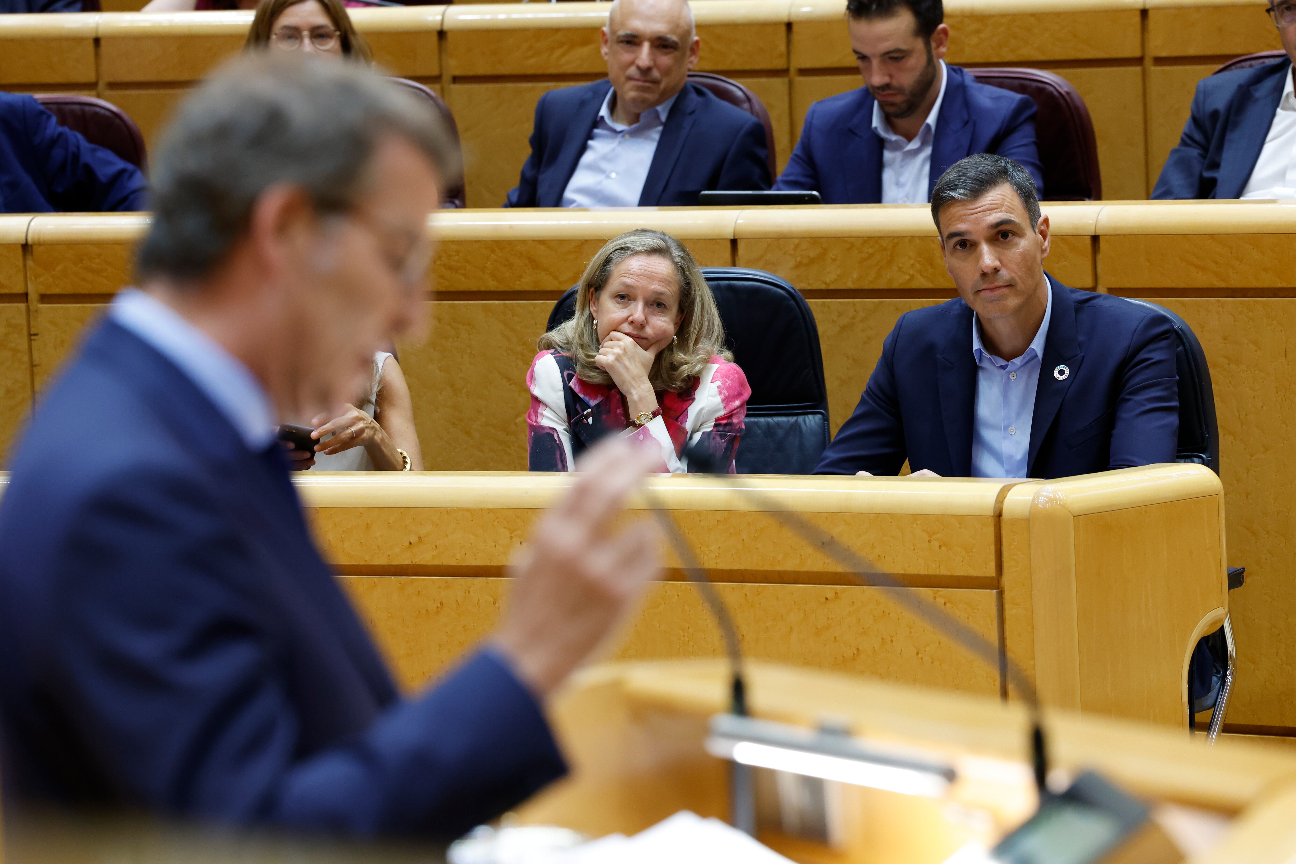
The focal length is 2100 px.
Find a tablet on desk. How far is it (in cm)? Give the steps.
Position in the image: (756, 198)
Endpoints: (697, 200), (822, 198)
Span in pixels = √((822 − 697)² + (200 − 198)²) = 125 px
Real span ≈ 23.0 cm
Distance from the camera = focal length × real span / span in pixels = 2100 × 23.0 / 125 = 386.4 cm
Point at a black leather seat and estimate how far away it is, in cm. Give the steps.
Position in the image: (1200, 455)
Endpoints: (1177, 315), (1216, 735)
Span in pixels = √((1216 − 1177)² + (735 − 315)²) = 422 px
Real span ≈ 63.1 cm
Distance from the camera = focal length × real span / span in pixels = 2100 × 63.1 / 422 = 314.0 cm
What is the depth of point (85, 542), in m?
1.527
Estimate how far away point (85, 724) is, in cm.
152.8
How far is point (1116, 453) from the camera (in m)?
3.099
